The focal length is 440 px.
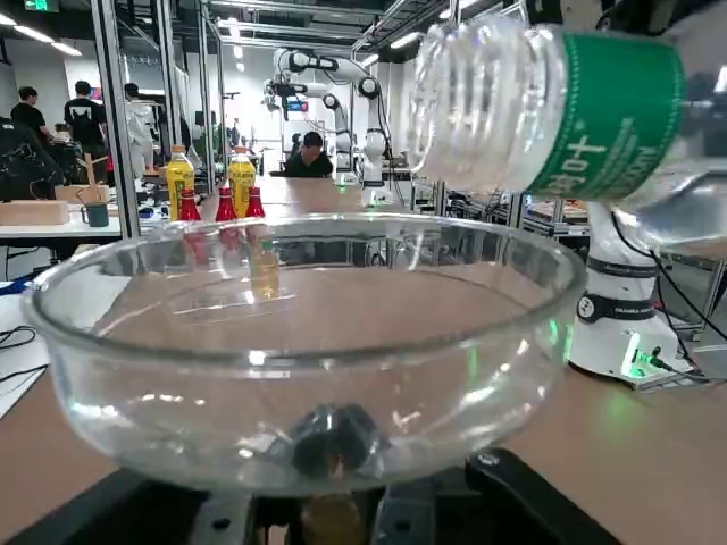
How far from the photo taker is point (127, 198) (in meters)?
1.207

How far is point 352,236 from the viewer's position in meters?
0.194

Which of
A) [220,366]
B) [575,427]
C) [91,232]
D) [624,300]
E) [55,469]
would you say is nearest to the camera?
[220,366]

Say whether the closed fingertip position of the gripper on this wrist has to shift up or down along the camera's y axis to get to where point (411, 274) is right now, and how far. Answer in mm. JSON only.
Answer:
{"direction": "up", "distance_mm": 53}

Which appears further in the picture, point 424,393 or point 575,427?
point 575,427

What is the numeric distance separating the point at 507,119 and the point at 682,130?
0.211ft

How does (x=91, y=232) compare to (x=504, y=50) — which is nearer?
(x=504, y=50)

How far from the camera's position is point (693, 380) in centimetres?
78.0

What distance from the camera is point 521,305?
0.142 m

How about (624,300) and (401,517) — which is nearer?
(401,517)

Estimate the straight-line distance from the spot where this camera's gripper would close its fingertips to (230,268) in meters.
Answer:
0.079

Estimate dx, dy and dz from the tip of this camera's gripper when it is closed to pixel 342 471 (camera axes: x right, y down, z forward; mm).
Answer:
(4, -18, -82)

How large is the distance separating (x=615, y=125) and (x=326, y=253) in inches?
4.92

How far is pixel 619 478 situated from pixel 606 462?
0.091 ft

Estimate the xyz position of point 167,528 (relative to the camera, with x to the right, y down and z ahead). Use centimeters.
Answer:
(-4.0, 5.1, 8.9)

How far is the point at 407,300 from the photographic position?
188 millimetres

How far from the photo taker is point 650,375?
0.764 m

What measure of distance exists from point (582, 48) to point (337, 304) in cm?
13.9

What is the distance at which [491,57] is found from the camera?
166mm

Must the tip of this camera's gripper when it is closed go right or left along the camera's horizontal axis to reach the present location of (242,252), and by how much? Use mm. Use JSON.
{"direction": "left", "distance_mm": 44}

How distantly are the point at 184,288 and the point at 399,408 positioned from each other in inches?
4.76

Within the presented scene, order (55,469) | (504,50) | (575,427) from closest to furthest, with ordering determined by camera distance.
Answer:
(504,50)
(55,469)
(575,427)

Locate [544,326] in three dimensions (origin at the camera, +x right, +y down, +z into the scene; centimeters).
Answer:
(3.4, 0.9, 8.3)

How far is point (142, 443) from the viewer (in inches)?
3.02

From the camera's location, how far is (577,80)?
0.160m

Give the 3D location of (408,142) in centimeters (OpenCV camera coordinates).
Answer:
(1.9, -6.2, 20.0)

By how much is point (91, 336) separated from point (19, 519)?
22.17 inches
